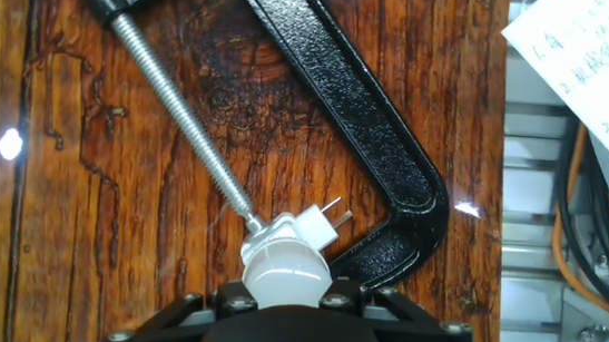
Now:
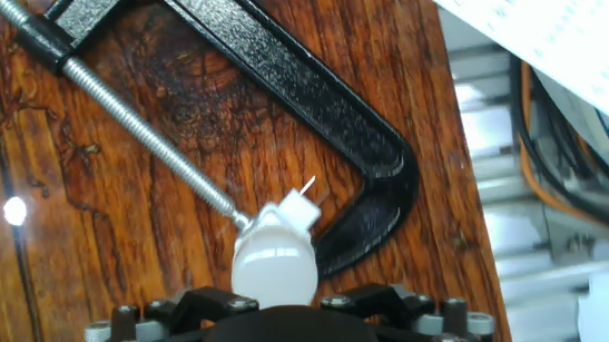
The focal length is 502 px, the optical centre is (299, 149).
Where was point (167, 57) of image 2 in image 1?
[219, 37]
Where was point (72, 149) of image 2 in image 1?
[99, 107]
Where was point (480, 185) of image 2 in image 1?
[504, 248]
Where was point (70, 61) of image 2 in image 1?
[121, 17]
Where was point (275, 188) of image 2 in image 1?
[294, 199]
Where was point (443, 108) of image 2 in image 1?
[487, 159]
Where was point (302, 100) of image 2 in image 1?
[346, 115]
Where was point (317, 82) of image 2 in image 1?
[367, 100]
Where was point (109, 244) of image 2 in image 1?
[111, 213]
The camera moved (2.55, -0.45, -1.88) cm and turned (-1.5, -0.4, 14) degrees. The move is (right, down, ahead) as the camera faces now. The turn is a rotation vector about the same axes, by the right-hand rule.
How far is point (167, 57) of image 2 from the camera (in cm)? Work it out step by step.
Same point in image 1: (219, 37)
Lens distortion: small
Corrected for the turn = (219, 37) rotated by (1.5, 0.4, -14) degrees = (196, 46)
Disparity in x = 196 - 167 = 29 px
Pixels from centre = 196 - 299 = -103 px
Depth = (focal length * move right - pixels from centre * move ahead) / disparity = (502 * 2.55 - (-103) * (-1.88)) / 29 = (1280.1 - 193.64) / 29 = 1086.46 / 29 = 37.5 cm
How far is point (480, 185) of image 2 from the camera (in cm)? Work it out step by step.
Same point in image 1: (504, 248)
Lens distortion: small
Corrected for the turn = (504, 248) rotated by (1.5, 0.4, -14) degrees = (524, 182)
Disparity in x = 524 - 480 = 44 px
Pixels from centre = 524 - 299 = 225 px
Depth = (focal length * move right - pixels from centre * move ahead) / disparity = (502 * 2.55 - 225 * (-1.88)) / 44 = (1280.1 - (-423)) / 44 = 1703.1 / 44 = 38.7 cm
